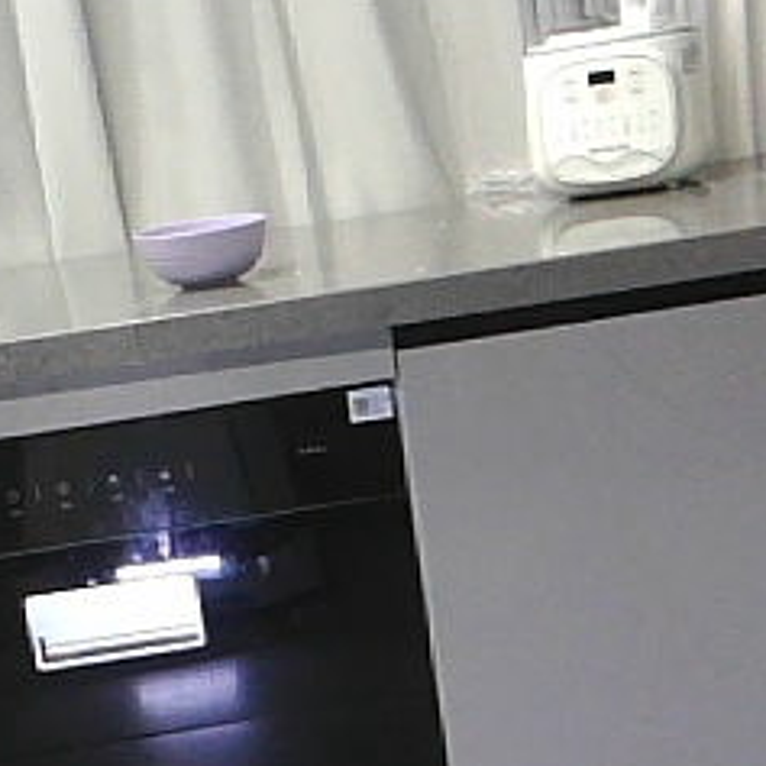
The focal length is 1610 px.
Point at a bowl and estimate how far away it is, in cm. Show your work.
Pixel: (202, 244)
Edge pixels: (144, 260), (263, 247)
Apparent span = sqrt((263 - 144)^2 + (260 - 247)^2) = 120 px
Actual span ≈ 11.3 cm
Distance from the camera = focal length * actual span / apparent span = 1610 * 11.3 / 120 = 151.6 cm
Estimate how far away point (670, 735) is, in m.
1.59
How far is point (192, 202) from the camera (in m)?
2.02
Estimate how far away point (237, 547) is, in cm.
150.3
